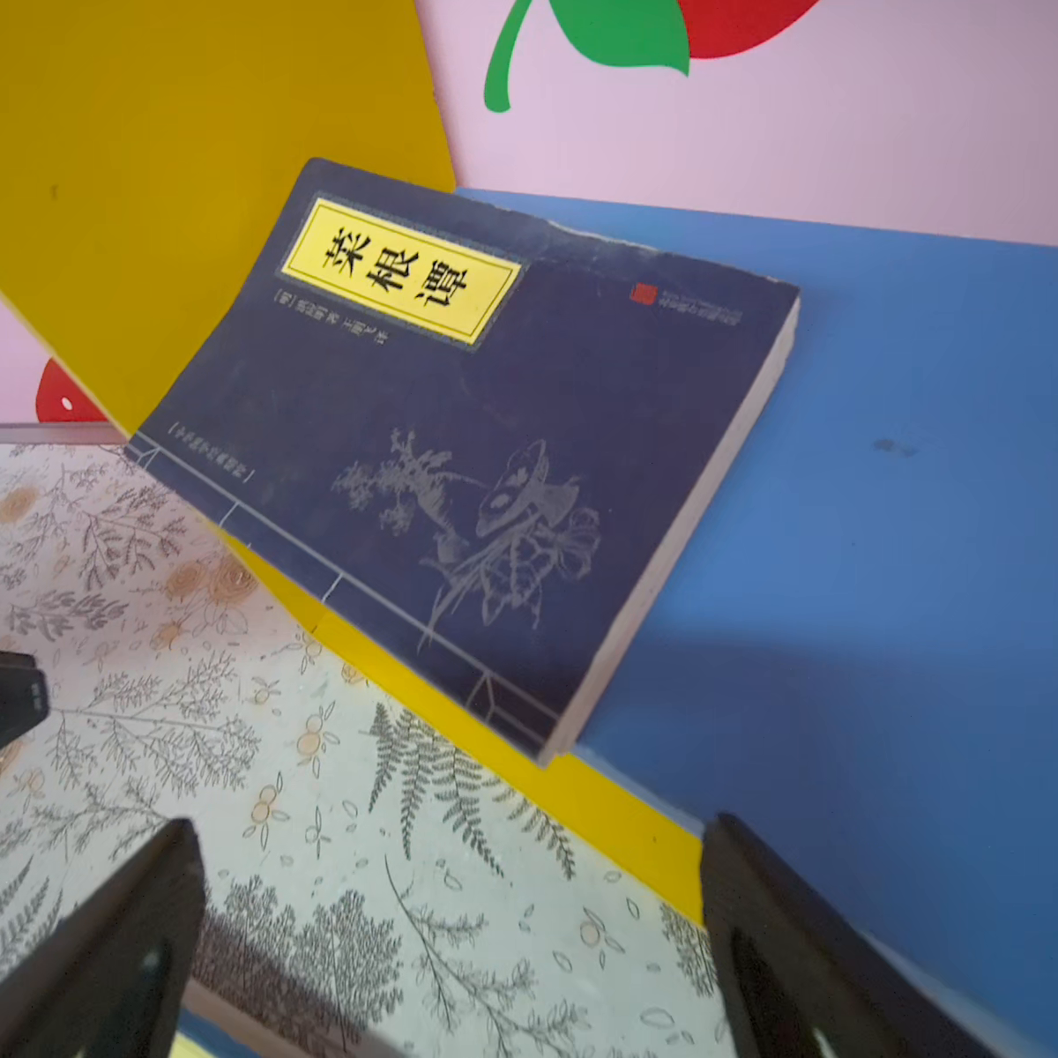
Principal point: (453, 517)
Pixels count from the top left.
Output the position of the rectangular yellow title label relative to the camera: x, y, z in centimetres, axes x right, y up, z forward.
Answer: (-0.8, 7.2, 19.3)
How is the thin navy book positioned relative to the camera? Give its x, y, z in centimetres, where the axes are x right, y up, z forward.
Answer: (0.2, 2.7, 17.2)
